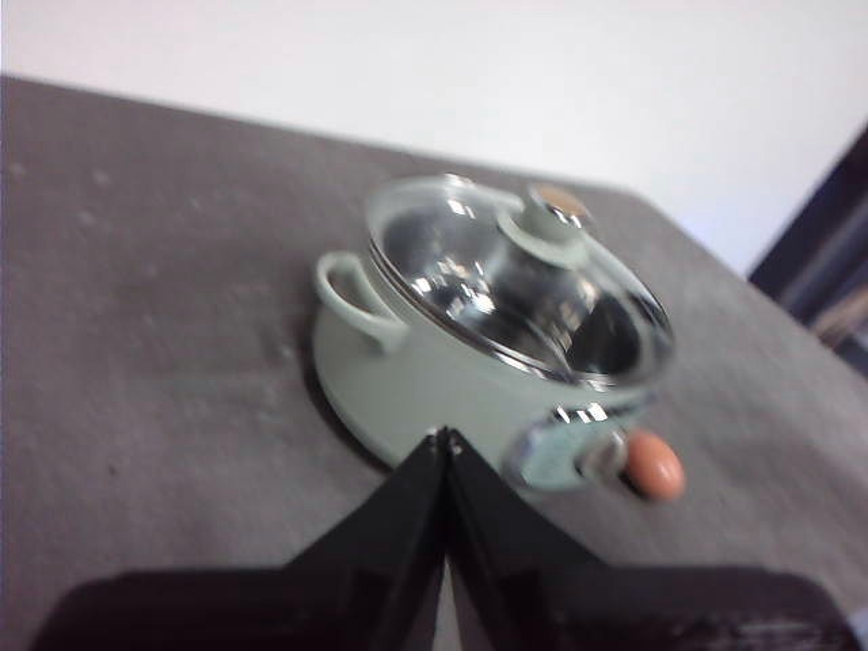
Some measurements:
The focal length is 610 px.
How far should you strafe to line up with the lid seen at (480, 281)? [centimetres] right 3.0 cm
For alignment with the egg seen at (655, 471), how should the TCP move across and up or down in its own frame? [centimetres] right 17.0 cm / down 21.2 cm
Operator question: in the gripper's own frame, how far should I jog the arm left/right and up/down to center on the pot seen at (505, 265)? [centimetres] right 4.4 cm / down 4.2 cm
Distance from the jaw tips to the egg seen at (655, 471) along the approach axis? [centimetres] 31.0 cm
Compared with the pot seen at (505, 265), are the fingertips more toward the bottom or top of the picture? bottom
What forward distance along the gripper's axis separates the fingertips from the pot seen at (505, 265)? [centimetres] 31.5 cm
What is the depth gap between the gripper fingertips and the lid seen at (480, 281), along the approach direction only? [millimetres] 365 mm
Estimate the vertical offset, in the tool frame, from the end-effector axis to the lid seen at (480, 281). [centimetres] down 6.9 cm
